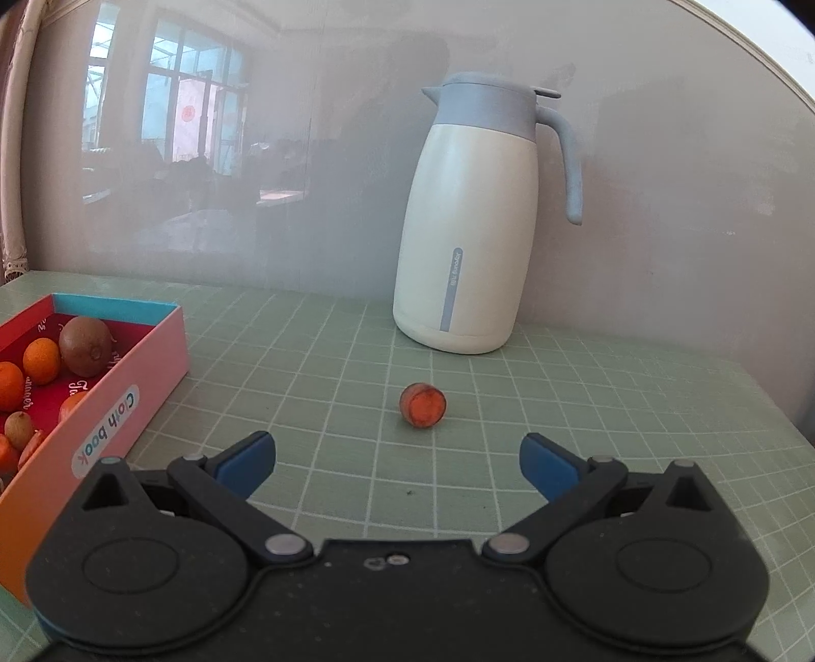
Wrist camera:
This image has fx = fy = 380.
Set the gripper width for the small orange-red fruit: how wide is it? Use m. Round it. Tell me briefly. Answer: 0.03 m wide.
Based on this photo, what's the distance between the kiwi near (85, 346) and the small orange-red fruit near (423, 405)? Use m. Round it. Tell me briefly. Answer: About 0.27 m apart.
